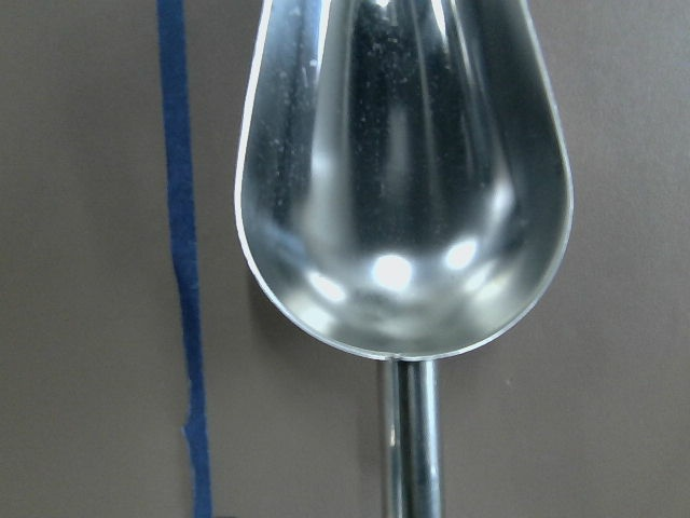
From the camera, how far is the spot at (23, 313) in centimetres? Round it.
19 centimeters

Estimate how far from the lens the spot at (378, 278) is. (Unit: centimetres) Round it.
17 centimeters

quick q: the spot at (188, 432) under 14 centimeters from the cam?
Nope

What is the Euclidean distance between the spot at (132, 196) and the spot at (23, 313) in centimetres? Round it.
6 centimeters

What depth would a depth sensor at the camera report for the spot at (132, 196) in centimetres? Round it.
19 centimeters

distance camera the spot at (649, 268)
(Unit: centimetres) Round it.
19 centimeters

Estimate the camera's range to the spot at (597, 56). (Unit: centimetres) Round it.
18 centimeters

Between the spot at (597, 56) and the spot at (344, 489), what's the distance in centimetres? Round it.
19 centimeters

